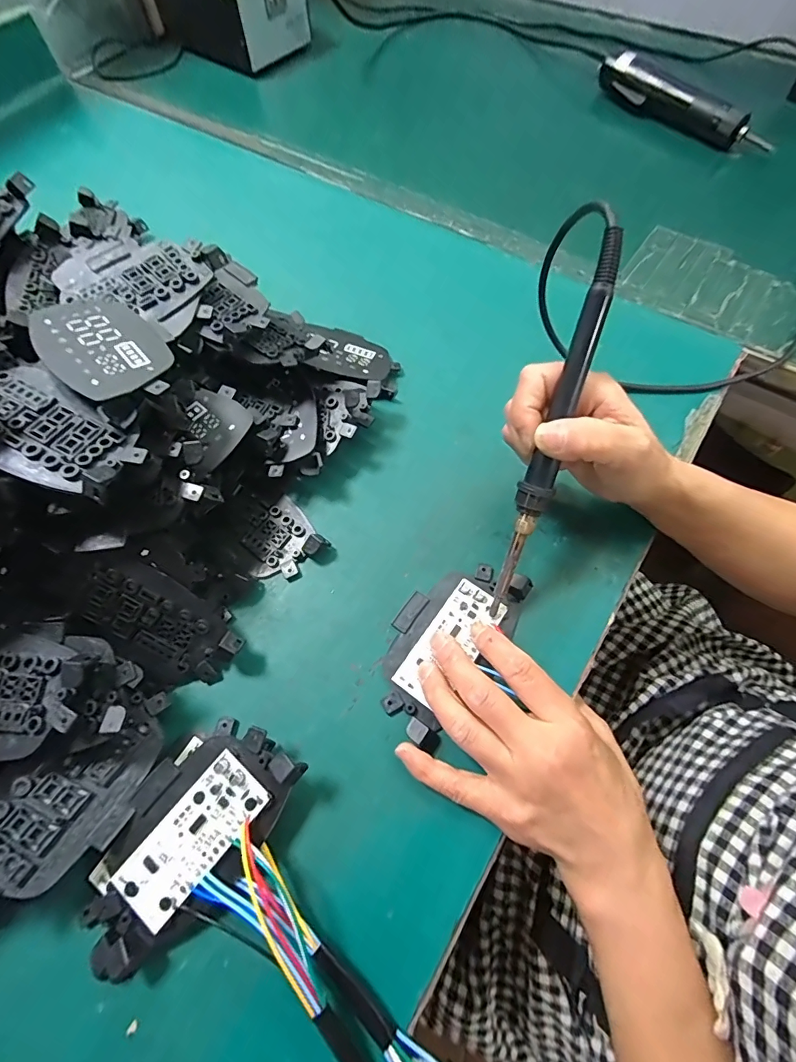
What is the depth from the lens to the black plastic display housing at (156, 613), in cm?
26.6
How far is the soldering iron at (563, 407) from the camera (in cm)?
24.6
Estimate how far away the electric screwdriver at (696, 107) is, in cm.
53.0
